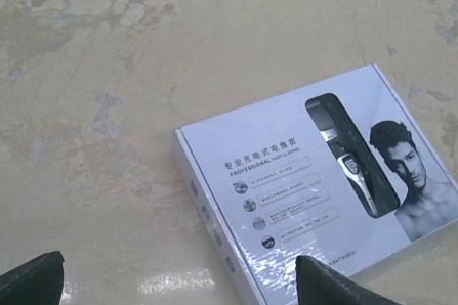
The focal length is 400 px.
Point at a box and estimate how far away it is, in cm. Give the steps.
Location: (324, 169)
Edge pixels: (267, 100), (364, 269)
Span in the image = √((364 − 267)² + (269 − 100)²) = 195 px
Actual span ≈ 20.4 cm
Depth = focal length × actual span / span in the image = 400 × 20.4 / 195 = 41.8 cm
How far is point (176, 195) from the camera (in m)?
0.45
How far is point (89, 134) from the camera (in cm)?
45.8
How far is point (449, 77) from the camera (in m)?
0.58
